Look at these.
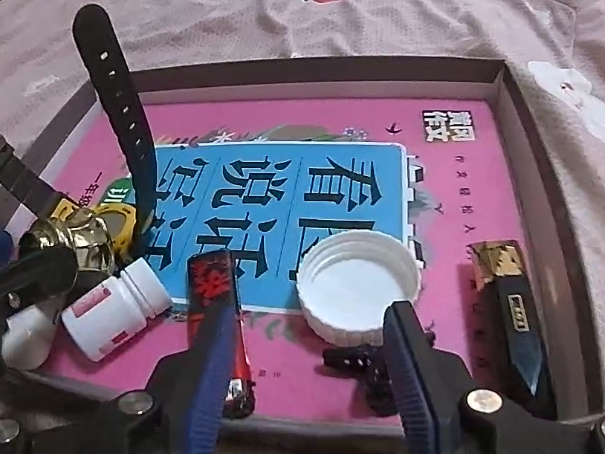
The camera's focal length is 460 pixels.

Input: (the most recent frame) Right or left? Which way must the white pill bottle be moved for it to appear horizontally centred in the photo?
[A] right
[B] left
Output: A
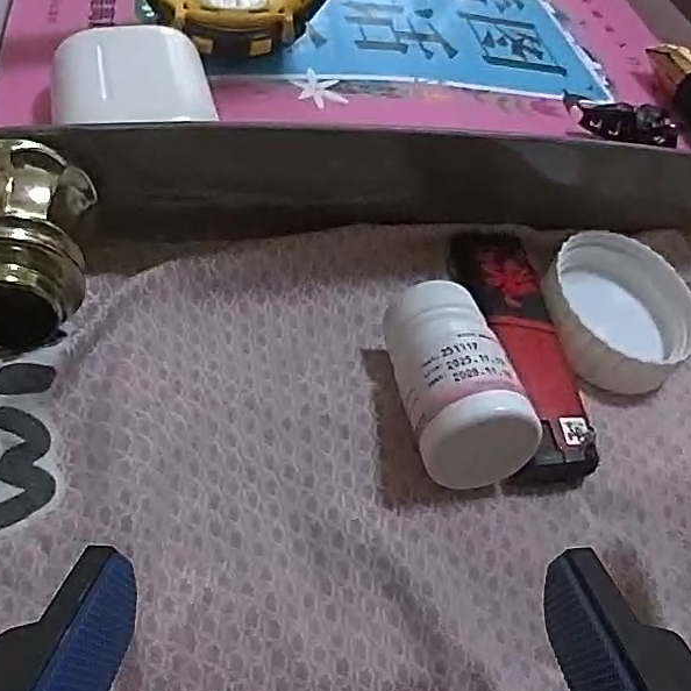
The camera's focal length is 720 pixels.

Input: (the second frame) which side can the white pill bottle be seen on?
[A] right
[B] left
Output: A
